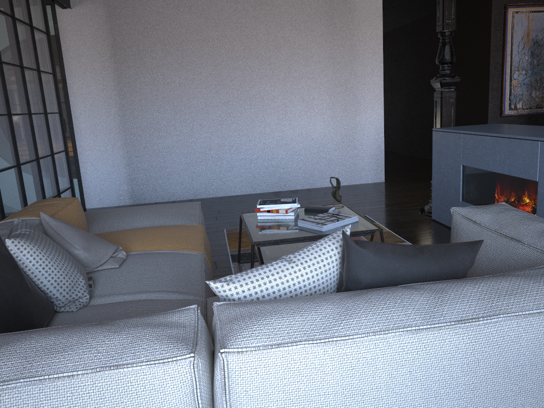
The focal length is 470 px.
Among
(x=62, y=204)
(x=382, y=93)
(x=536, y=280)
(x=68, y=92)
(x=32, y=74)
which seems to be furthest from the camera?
(x=382, y=93)

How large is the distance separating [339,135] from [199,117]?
6.04 feet

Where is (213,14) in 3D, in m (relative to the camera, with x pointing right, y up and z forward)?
(-0.70, 2.34, 5.71)

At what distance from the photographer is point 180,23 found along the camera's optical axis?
5.67 meters

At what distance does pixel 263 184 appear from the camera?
20.4 feet

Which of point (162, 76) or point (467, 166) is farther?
point (162, 76)

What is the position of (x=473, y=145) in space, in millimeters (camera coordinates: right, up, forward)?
(1529, 469, 3581)

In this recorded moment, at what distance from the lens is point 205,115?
594 centimetres

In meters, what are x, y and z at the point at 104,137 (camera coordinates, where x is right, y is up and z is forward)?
(-2.07, 0.85, 5.81)

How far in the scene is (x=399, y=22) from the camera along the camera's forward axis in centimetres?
841

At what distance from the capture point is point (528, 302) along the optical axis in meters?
1.13

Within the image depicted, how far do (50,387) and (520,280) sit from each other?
114cm

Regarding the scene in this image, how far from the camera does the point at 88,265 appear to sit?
2.19m

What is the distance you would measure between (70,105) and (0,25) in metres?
2.26

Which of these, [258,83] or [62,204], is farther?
[258,83]

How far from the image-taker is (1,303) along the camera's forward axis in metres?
1.52

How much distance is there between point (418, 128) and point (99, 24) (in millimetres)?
5679

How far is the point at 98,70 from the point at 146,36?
70 cm

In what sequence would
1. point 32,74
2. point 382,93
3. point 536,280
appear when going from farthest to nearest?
1. point 382,93
2. point 32,74
3. point 536,280

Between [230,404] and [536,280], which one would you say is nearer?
[230,404]

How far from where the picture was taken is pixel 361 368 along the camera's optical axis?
1039 mm

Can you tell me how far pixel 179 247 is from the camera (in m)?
2.67

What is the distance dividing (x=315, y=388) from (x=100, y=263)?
1.53 meters
